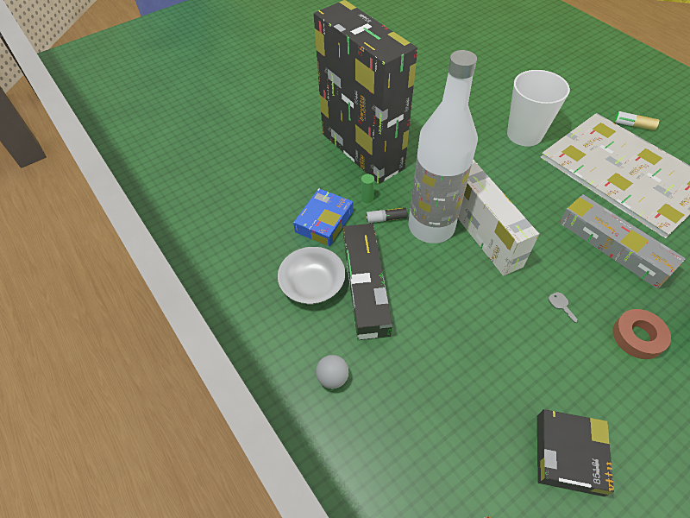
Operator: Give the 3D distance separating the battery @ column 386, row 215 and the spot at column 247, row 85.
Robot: 45.7 centimetres
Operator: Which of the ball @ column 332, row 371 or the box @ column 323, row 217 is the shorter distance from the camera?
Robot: the ball
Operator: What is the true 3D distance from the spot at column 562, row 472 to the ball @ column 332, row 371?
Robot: 28.9 centimetres
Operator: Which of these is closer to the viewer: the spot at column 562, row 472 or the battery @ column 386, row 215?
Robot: the spot at column 562, row 472
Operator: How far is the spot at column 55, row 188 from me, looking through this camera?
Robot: 215.9 centimetres
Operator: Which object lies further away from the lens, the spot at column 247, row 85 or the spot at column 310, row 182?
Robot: the spot at column 247, row 85
